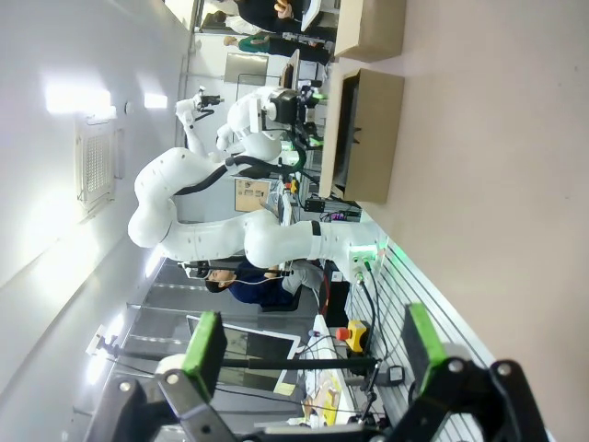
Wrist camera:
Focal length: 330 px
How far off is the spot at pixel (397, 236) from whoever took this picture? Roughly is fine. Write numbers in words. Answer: fifty-five centimetres
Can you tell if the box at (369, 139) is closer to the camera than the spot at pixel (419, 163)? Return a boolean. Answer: false
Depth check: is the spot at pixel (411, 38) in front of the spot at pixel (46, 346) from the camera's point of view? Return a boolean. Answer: true
